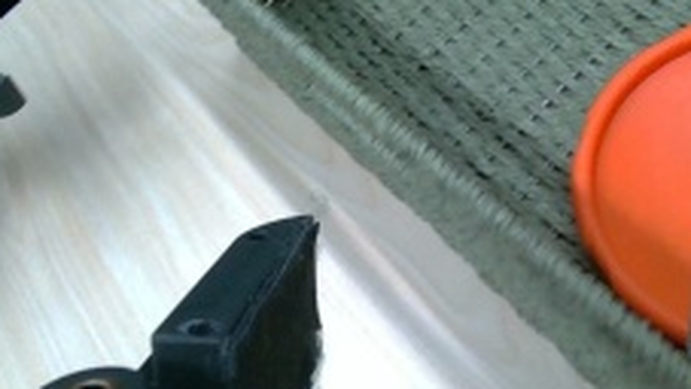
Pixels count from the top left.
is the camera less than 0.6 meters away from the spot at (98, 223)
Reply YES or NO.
YES.
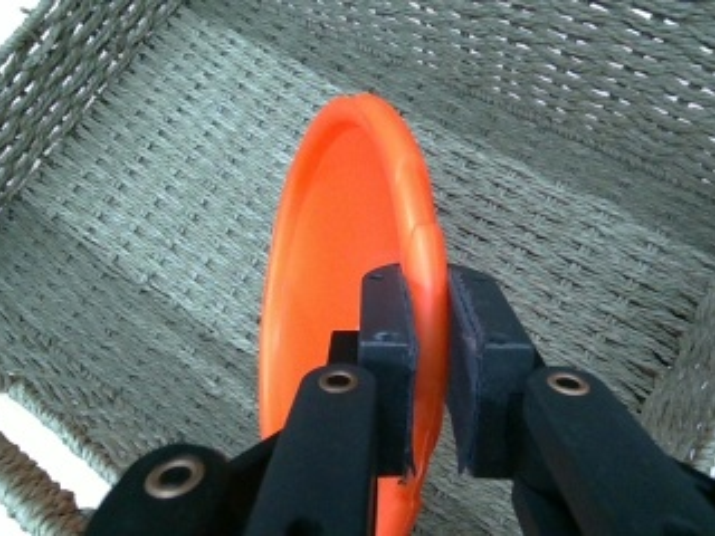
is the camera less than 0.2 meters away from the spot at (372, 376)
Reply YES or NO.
YES.
